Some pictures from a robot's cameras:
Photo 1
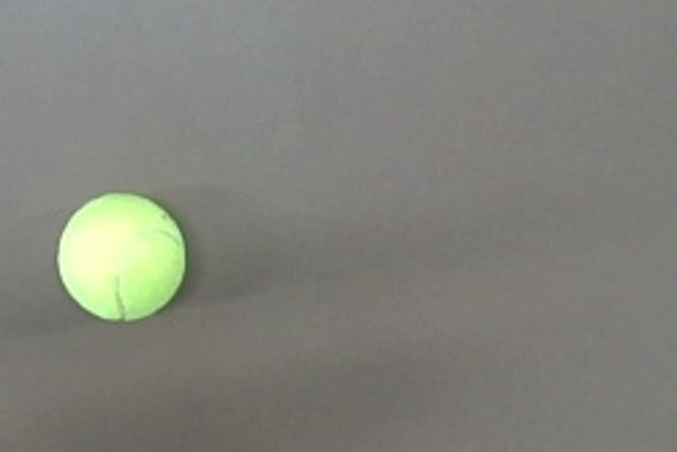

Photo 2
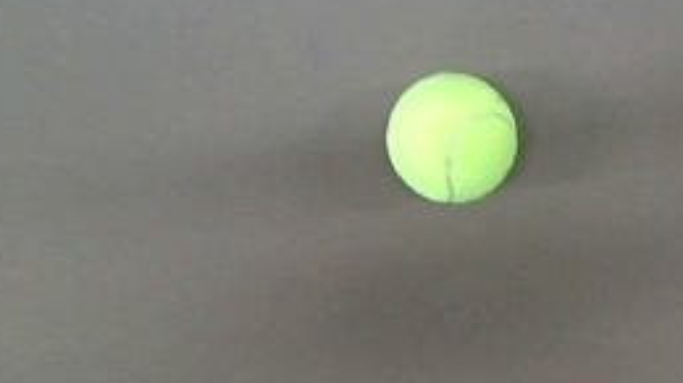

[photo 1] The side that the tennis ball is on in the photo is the left.
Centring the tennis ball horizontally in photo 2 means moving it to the left.
